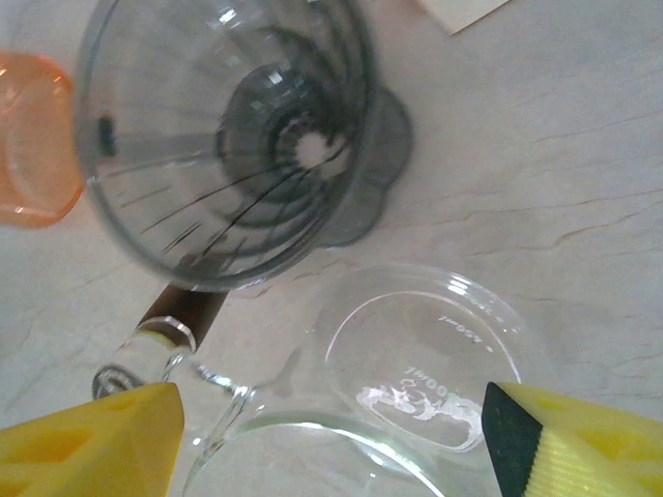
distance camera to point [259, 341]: 8.4 inches
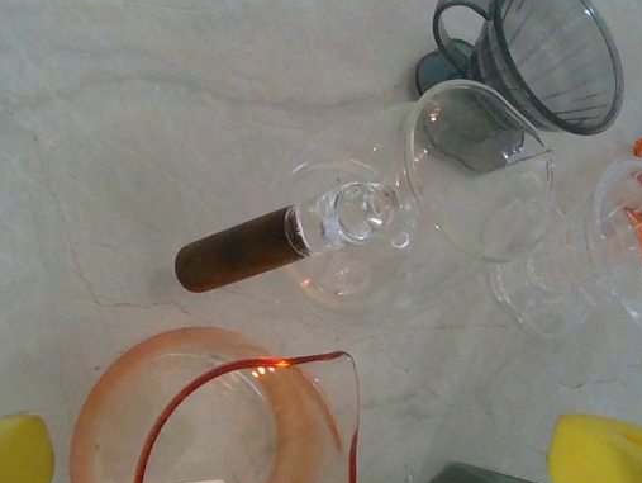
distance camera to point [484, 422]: 12.2 inches
